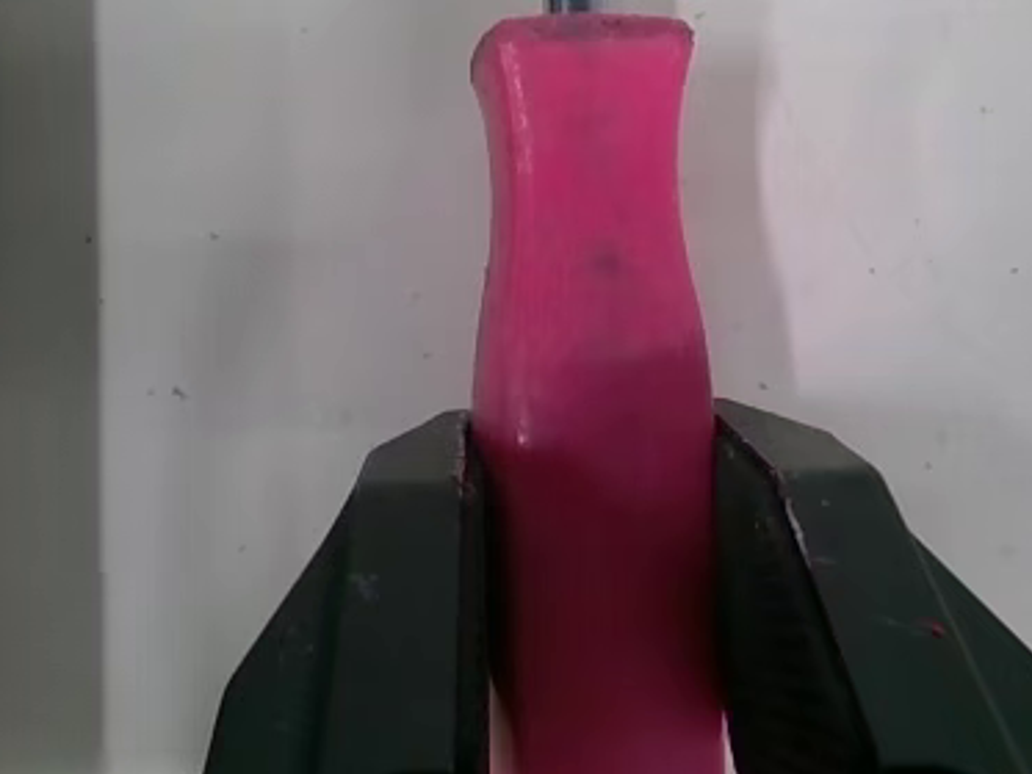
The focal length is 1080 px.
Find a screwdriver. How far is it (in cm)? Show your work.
Position in the image: (585, 186)
Opposite edges: (477, 356), (703, 348)
Apparent size = sqrt((703 - 477)^2 + (356 - 348)^2) = 226 px
Actual size: about 1.9 cm
Depth = focal length * actual size / apparent size = 1080 * 1.9 / 226 = 9.1 cm
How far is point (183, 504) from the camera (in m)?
0.10
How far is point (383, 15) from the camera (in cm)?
10.6
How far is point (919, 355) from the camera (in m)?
0.10
